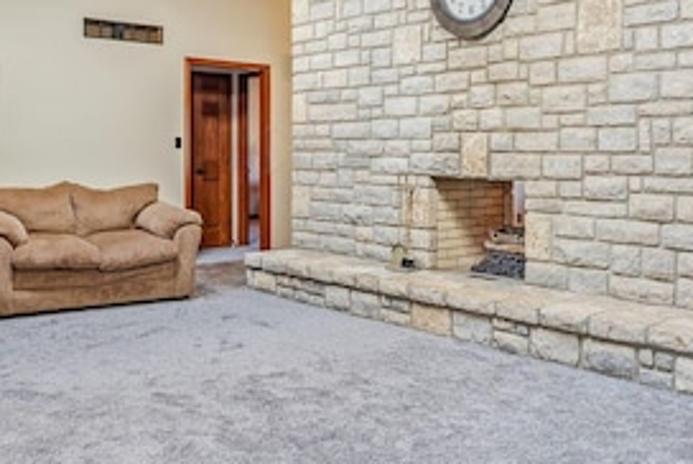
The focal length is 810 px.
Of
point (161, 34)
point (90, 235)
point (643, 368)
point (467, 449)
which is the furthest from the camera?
point (161, 34)

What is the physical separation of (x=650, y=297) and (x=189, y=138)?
16.0 ft

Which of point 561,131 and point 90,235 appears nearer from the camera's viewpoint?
point 561,131

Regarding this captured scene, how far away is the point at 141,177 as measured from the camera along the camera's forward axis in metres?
7.44

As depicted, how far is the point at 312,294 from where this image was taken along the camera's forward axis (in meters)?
5.70

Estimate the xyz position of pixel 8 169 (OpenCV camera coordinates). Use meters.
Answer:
(-2.76, -0.53, 6.71)

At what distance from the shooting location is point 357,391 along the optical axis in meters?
3.69

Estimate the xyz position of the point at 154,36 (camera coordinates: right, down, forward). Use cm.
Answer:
(-176, -180, 735)

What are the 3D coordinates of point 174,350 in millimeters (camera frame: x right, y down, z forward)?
(-918, 618, 4473)

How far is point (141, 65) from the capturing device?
732cm

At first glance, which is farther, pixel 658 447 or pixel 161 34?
pixel 161 34

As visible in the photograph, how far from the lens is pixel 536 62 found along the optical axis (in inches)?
181

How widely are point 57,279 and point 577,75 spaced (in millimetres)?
3517

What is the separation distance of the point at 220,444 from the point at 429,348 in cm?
167

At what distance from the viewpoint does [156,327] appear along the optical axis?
5041 millimetres

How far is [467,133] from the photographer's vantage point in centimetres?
507

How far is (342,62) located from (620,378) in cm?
316

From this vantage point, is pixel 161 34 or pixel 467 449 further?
pixel 161 34

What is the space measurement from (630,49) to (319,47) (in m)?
2.67

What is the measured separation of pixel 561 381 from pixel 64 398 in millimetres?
2215

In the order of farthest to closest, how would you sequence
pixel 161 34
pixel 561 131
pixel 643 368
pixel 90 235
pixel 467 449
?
pixel 161 34, pixel 90 235, pixel 561 131, pixel 643 368, pixel 467 449

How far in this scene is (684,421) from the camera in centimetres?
325

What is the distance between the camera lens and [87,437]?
3.16 m
